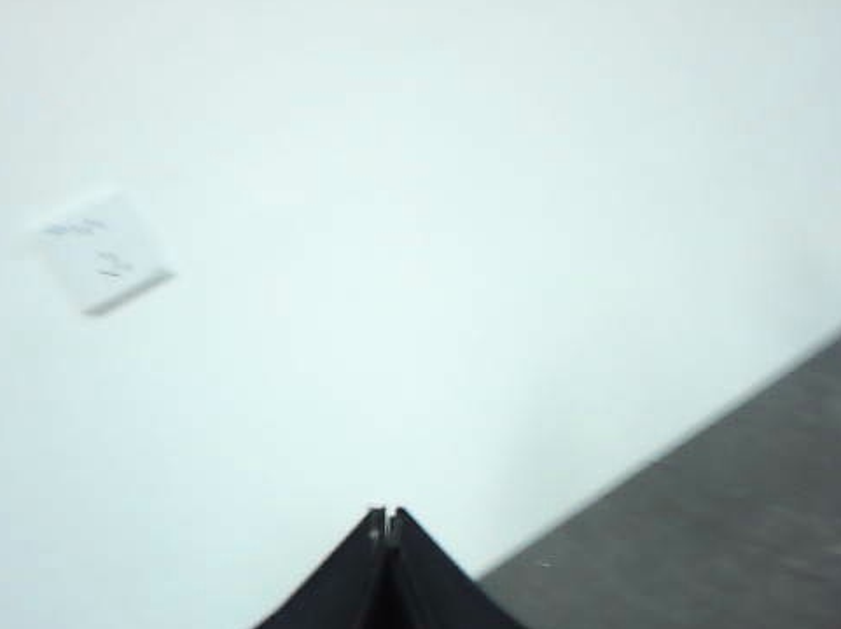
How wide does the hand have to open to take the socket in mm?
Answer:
95
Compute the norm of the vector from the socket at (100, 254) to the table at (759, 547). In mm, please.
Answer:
675
